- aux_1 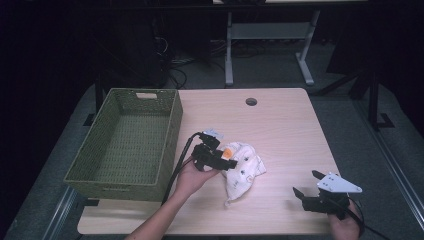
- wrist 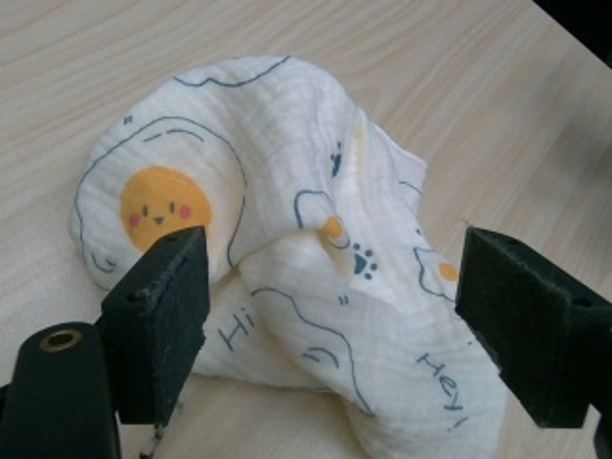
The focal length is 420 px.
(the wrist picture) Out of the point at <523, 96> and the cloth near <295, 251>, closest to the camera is the cloth near <295, 251>.
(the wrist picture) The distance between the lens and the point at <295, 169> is 5.4 inches.
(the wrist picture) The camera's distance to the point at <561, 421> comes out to 2.9 inches.
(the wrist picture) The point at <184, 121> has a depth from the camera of 6.0 inches.
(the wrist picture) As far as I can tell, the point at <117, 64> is 7.8 inches from the camera.
